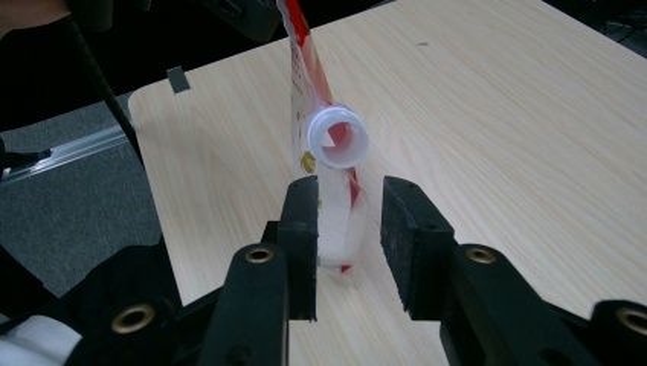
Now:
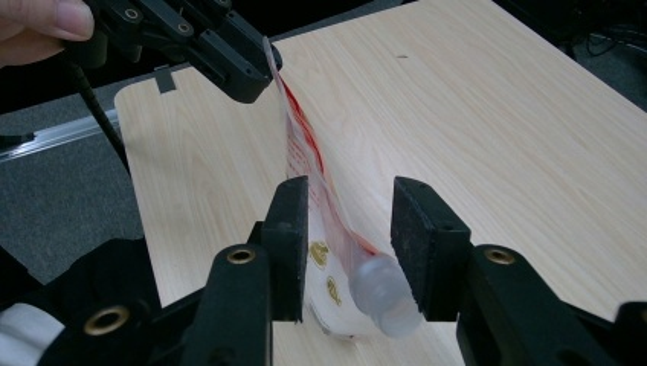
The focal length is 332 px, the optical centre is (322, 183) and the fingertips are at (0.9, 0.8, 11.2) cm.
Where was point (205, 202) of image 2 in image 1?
[225, 201]
